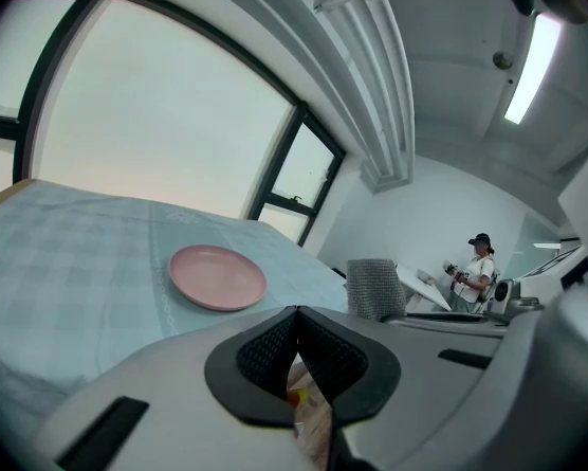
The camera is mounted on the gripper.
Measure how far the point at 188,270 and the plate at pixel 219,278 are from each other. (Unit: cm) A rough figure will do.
About 8 cm
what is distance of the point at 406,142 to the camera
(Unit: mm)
About 1283 mm
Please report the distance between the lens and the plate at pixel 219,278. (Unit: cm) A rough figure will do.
About 39 cm
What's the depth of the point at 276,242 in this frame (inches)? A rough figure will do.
About 34 in
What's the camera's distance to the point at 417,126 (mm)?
About 1968 mm
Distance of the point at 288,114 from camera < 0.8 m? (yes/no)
No
